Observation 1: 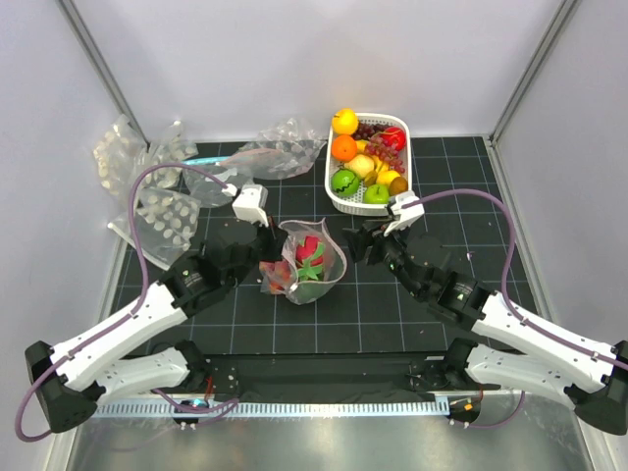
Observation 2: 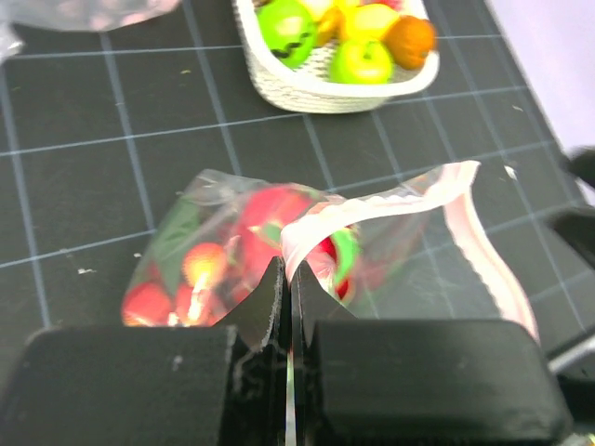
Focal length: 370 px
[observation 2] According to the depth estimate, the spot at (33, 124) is 0.362 m from the camera.
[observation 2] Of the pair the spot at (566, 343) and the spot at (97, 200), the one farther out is the spot at (566, 343).
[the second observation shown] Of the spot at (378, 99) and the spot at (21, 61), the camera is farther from the spot at (378, 99).
